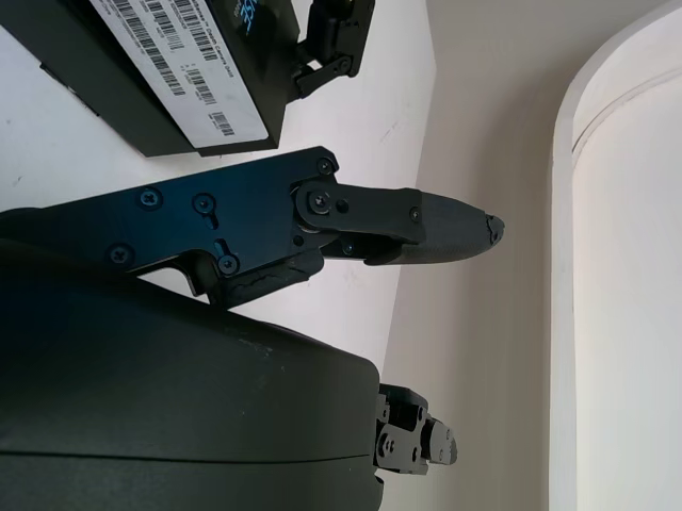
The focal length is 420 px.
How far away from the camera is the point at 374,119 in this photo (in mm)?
546

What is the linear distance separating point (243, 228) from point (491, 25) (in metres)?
1.006

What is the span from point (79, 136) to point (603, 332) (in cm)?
65.7

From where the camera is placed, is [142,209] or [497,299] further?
[497,299]

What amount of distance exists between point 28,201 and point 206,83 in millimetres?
87

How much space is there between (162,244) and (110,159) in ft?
0.515

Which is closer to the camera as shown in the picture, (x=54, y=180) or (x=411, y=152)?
(x=54, y=180)

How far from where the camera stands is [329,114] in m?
0.424

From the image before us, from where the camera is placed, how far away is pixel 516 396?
1.899 feet

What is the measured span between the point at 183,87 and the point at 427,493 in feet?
1.876

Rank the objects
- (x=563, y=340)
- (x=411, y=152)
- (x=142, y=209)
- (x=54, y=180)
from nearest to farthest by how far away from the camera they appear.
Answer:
(x=142, y=209)
(x=54, y=180)
(x=563, y=340)
(x=411, y=152)

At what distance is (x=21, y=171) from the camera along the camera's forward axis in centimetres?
16.5

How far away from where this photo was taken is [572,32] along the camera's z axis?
32.60 inches

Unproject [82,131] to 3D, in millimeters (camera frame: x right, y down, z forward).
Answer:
(-120, -56, 186)

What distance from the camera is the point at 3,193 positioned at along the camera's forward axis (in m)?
0.160

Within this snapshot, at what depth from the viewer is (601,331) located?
1.965ft

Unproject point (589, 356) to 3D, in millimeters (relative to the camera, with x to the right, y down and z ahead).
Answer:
(339, 140, 587)

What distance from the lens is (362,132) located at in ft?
1.674

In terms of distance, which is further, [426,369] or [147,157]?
[426,369]

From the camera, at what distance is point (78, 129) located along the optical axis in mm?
184

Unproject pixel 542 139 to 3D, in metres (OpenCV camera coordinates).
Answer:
(0.351, -0.213, 0.757)

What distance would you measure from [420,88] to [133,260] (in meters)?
0.786

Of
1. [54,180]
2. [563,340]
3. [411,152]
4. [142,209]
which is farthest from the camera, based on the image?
[411,152]
